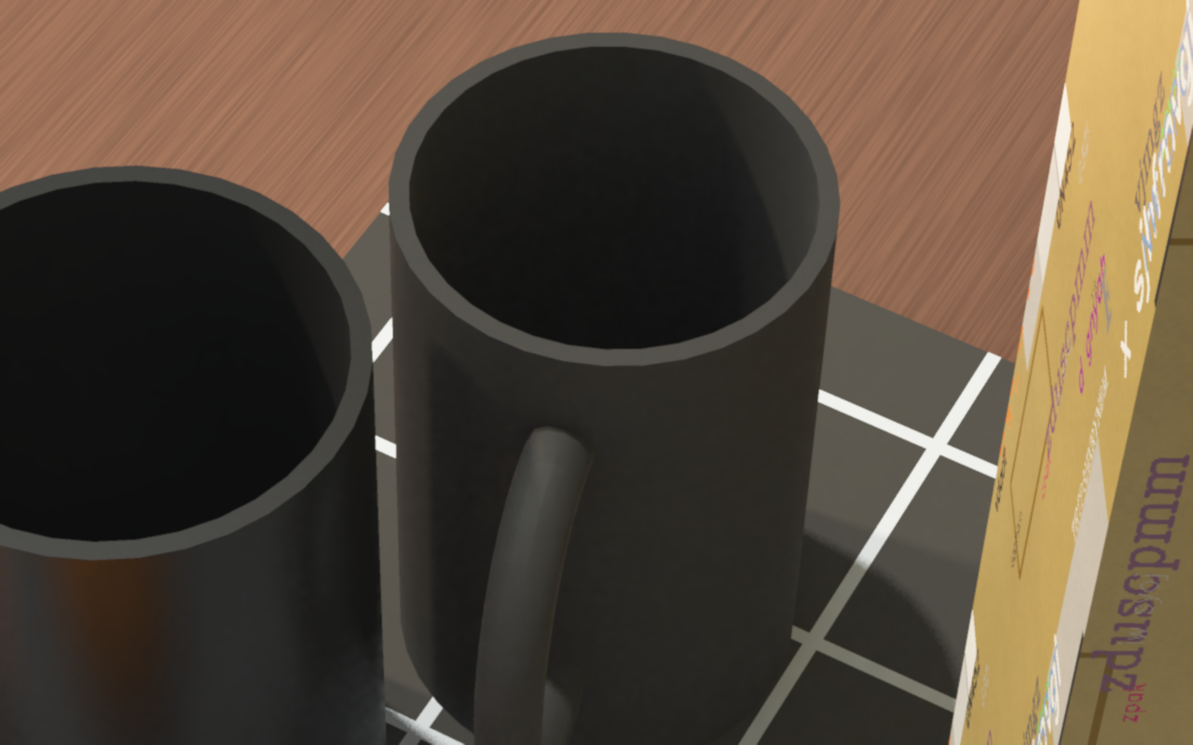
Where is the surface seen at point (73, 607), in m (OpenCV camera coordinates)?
(-0.070, 0.032, 0.491)

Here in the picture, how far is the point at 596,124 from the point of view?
568mm

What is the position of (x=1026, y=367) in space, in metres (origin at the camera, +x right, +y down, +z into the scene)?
(0.050, -0.001, 0.428)

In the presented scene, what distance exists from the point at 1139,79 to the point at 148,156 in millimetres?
353

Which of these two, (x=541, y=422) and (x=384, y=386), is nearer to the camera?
(x=541, y=422)

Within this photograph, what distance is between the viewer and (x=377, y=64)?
69.4 centimetres

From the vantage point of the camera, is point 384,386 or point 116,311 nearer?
point 116,311

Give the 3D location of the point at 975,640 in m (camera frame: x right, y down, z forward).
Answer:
(0.049, 0.034, 0.472)

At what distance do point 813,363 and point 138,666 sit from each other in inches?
4.41

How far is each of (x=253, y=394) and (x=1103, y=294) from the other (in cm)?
21.2

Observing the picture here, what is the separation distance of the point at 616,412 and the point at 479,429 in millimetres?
24

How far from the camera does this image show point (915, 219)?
67.3cm

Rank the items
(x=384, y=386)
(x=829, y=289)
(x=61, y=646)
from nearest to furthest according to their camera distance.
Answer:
(x=61, y=646), (x=829, y=289), (x=384, y=386)

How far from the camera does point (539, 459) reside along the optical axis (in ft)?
1.707

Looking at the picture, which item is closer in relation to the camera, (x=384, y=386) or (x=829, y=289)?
(x=829, y=289)

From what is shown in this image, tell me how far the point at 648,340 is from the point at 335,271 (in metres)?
0.102

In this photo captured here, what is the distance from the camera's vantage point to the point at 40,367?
551 millimetres

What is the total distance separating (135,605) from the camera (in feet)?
1.612

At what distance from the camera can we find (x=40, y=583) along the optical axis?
1.602 ft

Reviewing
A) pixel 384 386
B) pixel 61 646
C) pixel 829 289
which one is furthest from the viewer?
pixel 384 386

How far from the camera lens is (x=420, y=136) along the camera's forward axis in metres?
0.542

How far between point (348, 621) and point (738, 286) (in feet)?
0.314

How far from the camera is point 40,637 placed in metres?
0.498
